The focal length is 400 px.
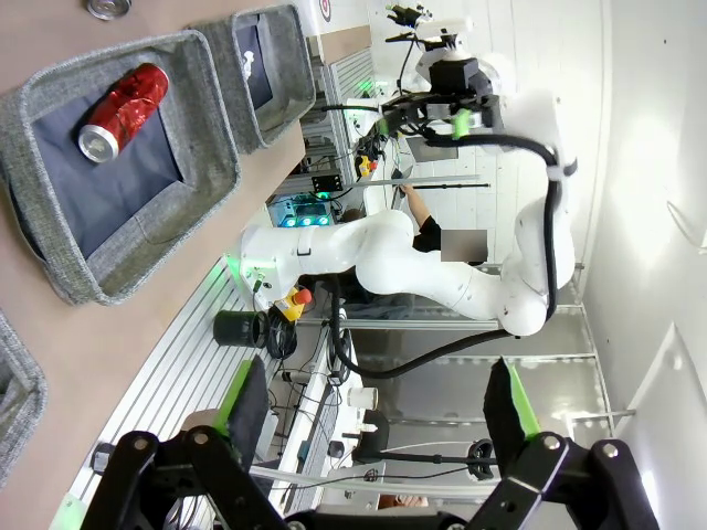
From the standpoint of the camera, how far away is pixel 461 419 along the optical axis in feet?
9.50

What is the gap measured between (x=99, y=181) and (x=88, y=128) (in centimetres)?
7.0

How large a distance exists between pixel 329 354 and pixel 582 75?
2936mm

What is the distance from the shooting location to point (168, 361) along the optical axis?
26.83 inches

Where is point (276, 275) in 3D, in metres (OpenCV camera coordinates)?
(-0.189, 0.013, 0.931)

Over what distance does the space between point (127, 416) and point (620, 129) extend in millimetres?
3415

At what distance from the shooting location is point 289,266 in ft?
3.00

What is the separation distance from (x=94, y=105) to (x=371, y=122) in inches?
67.12

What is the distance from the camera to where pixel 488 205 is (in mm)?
3284

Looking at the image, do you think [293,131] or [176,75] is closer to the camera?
[176,75]

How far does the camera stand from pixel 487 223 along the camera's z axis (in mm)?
3386

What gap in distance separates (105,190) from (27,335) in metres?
0.18

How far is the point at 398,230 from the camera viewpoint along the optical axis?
0.84 metres

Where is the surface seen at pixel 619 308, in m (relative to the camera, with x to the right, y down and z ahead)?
(2.124, 0.315, 2.767)

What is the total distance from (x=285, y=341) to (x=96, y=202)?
2.673 ft

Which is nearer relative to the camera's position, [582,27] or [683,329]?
[683,329]

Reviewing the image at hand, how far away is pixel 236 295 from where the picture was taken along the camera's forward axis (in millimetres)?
921

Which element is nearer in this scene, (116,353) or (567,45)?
(116,353)

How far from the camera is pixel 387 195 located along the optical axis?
2.34 meters

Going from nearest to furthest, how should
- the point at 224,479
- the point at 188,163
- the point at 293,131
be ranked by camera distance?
the point at 224,479
the point at 188,163
the point at 293,131

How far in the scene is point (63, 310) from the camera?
327mm

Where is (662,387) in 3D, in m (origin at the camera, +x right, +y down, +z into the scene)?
(2.016, 0.775, 2.025)

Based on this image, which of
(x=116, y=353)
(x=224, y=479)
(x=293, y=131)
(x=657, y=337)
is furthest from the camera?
(x=657, y=337)
